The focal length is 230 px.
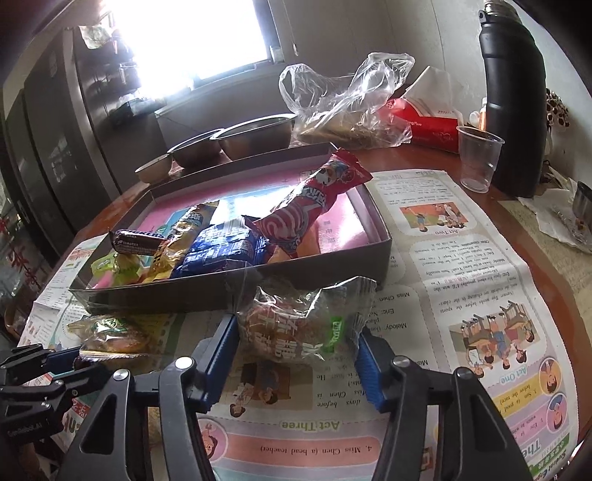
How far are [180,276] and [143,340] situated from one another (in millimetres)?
55

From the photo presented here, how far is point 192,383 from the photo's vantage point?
6.6cm

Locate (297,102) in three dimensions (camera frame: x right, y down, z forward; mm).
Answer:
(8, -285, 342)

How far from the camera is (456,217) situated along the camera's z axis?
0.177m

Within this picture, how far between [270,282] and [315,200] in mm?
60

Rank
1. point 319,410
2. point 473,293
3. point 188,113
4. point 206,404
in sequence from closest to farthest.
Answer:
point 206,404
point 319,410
point 473,293
point 188,113

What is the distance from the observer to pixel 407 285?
0.138m

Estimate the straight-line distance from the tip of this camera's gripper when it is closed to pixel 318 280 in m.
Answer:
0.028

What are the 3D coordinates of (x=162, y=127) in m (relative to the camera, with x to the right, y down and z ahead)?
(-0.832, -0.837, 1.085)

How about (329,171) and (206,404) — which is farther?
(329,171)

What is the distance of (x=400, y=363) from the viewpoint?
0.236 feet

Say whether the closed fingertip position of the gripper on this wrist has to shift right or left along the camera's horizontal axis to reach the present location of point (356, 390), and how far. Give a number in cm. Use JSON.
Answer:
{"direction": "right", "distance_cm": 3.1}

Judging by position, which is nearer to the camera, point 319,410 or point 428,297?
point 319,410

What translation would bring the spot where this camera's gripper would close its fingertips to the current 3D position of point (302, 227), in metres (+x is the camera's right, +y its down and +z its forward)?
(0.004, -0.055, 0.004)

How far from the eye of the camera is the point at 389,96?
9.69 inches

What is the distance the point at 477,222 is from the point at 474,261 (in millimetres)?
61

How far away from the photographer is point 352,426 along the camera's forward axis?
0.280 ft

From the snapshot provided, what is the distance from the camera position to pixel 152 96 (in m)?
0.810

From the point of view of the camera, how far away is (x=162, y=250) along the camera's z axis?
6.36 inches

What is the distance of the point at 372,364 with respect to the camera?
0.078 m

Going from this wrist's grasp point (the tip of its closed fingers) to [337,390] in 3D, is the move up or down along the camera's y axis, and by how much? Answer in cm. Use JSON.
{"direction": "down", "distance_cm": 3.1}

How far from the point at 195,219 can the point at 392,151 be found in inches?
13.08

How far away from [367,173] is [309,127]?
0.857ft

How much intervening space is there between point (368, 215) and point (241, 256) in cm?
9.5

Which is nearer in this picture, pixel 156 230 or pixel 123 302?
pixel 123 302

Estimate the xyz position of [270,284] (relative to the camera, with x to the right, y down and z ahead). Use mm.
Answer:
(-12, 13, 118)

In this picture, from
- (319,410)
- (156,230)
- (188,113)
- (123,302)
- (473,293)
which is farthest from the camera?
(188,113)
